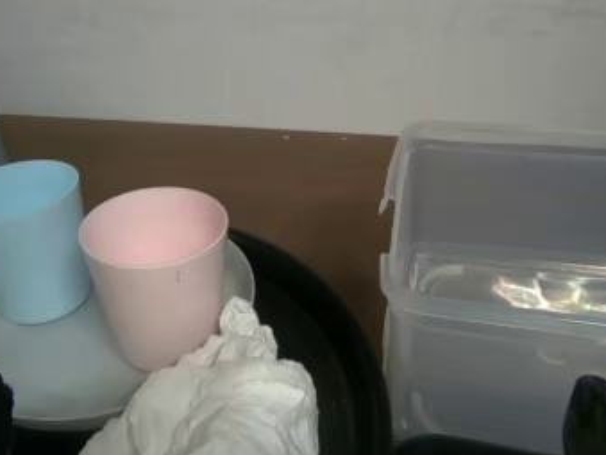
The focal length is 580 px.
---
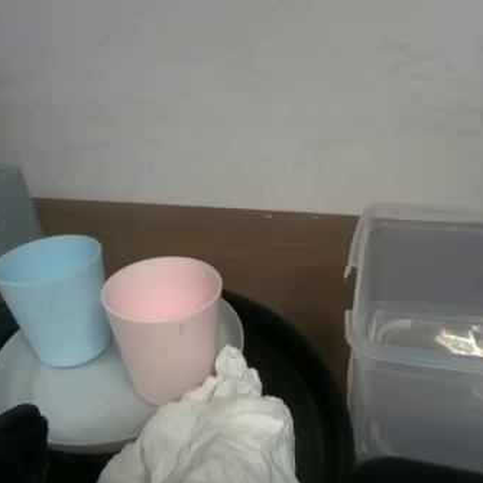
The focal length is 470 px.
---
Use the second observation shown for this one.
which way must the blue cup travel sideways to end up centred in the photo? right
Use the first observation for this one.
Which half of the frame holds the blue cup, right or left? left
